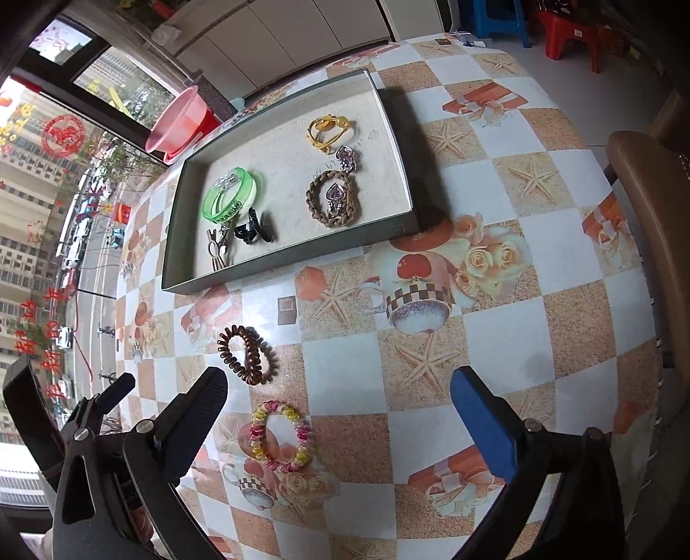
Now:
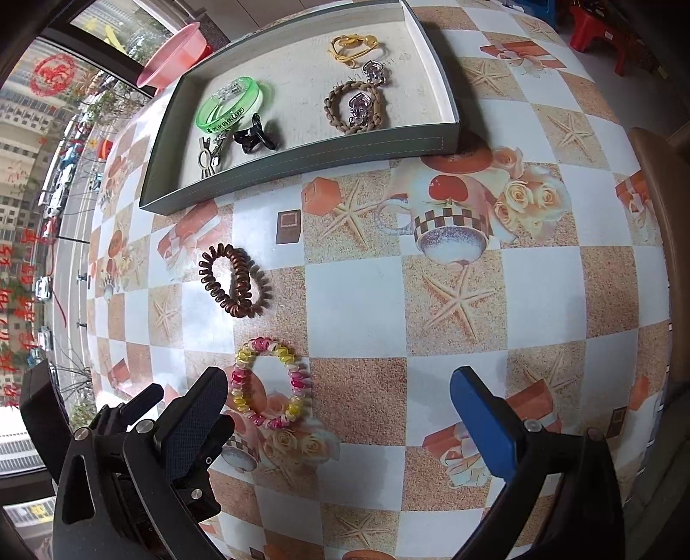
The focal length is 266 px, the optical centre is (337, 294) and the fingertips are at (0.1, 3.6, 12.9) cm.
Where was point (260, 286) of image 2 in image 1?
[268, 359]
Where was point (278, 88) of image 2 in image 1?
[269, 178]
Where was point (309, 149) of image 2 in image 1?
[296, 247]
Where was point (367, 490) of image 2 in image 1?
[366, 522]
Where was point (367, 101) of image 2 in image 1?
[341, 191]
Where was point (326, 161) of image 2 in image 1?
[311, 253]
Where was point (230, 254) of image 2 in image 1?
[243, 334]
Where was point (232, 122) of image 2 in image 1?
[233, 214]
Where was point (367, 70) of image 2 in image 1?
[340, 157]
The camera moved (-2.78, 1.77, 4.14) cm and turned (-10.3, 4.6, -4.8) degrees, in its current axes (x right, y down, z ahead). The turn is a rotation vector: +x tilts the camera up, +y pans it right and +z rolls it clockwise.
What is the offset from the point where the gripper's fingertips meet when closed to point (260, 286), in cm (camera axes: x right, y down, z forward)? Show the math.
Match in image 1: (268, 359)
Lens distortion: too large to triangulate
Depth by eye ≈ 19.5 cm
Right of the camera ≈ -5.9 cm
Down from the camera ≈ -0.6 cm
From the fingertips = (right, down, depth) - fingertips = (-5.9, -0.6, 19.5) - (0.1, 3.6, 12.9) = (-6.0, -4.2, 6.6) cm
Between the fingers? no
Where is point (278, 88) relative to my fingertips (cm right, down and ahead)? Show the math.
Match in image 1: (269, 178)
Lens distortion: too large to triangulate
Depth by eye ≈ 19.8 cm
Right of the camera ≈ -5.8 cm
Down from the camera ≈ -20.2 cm
From the fingertips = (right, down, depth) - fingertips = (-5.8, -20.2, 19.8) - (0.1, 3.6, 12.9) = (-5.9, -23.8, 6.9) cm
Between the fingers? no
